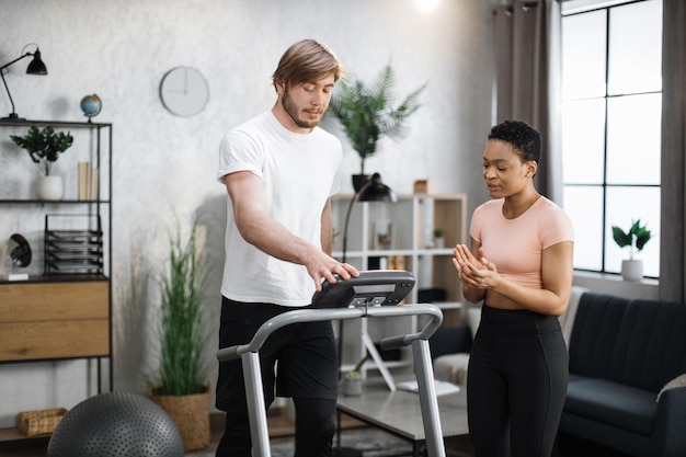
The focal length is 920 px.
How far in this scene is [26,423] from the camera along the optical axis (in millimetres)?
4871

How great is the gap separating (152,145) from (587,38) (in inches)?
110

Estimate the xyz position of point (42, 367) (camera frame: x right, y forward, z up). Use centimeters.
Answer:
(-169, 518, -78)

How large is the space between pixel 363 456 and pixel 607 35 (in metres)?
2.96

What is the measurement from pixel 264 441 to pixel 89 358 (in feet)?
9.81

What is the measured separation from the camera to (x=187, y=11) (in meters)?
5.39

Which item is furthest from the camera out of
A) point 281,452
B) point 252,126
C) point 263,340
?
point 281,452

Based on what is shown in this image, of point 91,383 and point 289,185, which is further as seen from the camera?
point 91,383

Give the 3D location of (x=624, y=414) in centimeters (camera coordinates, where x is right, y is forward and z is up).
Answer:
(133, 435, -88)

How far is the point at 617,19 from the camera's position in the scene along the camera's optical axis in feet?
18.5

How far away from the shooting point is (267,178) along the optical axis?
2801 mm

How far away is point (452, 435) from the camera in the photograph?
162 inches

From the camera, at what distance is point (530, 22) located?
19.2ft

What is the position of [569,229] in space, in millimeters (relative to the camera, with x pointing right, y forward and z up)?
(696, 2832, -3)

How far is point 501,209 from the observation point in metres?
3.02

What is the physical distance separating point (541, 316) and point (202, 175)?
3056 mm

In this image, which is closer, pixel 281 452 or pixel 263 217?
pixel 263 217

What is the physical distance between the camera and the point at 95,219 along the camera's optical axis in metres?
5.28

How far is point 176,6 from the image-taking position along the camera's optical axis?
5.37 metres

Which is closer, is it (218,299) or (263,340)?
(263,340)

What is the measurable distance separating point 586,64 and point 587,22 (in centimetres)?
26

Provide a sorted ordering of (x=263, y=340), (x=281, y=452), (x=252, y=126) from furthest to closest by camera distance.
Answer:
(x=281, y=452), (x=252, y=126), (x=263, y=340)

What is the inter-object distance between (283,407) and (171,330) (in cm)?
97
